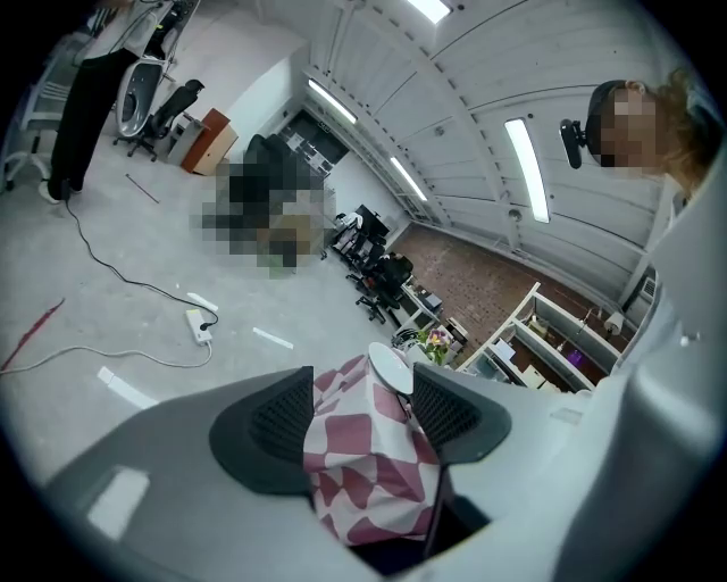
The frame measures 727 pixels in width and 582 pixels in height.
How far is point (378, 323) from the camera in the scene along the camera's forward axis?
2862 mm

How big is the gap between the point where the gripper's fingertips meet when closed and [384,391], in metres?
0.244

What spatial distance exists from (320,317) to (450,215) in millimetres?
4062

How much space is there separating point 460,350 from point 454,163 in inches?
121.17

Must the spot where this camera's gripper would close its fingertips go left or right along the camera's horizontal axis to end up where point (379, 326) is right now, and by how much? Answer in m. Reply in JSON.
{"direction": "right", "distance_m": 0.231}

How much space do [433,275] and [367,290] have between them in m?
1.544

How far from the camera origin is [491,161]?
163.5cm

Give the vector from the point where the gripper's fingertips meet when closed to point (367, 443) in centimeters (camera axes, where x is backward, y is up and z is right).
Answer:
(-8.8, -17.5, -0.5)

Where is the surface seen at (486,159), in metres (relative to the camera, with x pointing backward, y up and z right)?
(-1.613, 1.620, 1.542)

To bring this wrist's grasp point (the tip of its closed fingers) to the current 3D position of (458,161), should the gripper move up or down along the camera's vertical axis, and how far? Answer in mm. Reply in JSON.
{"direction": "up", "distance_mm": 2058}

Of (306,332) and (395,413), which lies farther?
(306,332)

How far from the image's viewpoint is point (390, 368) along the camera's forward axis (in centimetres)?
38.6

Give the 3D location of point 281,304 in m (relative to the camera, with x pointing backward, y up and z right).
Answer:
(-1.354, -0.145, -0.708)

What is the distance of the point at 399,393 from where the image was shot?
1.054 feet

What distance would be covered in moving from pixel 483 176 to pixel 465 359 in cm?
285.5

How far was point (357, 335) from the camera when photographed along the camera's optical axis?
76.37 inches

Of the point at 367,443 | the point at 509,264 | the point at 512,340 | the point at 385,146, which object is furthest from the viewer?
the point at 385,146

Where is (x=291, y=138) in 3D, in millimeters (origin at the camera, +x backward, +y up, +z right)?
(-3329, 3759, -1869)

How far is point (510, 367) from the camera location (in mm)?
1415

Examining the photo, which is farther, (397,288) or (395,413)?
(397,288)

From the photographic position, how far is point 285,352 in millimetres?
994

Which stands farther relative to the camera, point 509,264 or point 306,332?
point 509,264

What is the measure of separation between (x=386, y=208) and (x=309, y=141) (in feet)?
9.000

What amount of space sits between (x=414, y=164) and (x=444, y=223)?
1.782 m

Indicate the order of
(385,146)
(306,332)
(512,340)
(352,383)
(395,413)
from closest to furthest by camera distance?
(395,413) < (352,383) < (306,332) < (512,340) < (385,146)

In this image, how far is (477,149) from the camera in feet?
5.023

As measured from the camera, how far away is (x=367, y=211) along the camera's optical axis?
177.18 inches
